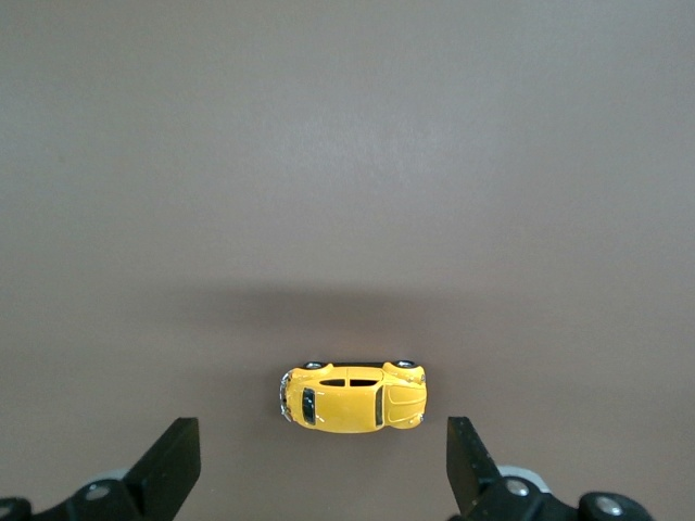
the spot at (437, 325) camera range - 32 centimetres
the spot at (72, 410) camera range - 33 centimetres
the spot at (74, 434) camera range - 33 centimetres
the spot at (257, 152) camera range - 31 centimetres
the spot at (302, 79) camera range - 30 centimetres
the spot at (212, 447) camera range - 33 centimetres
3D distance between the spot at (437, 325) and the spot at (72, 410) - 29 centimetres
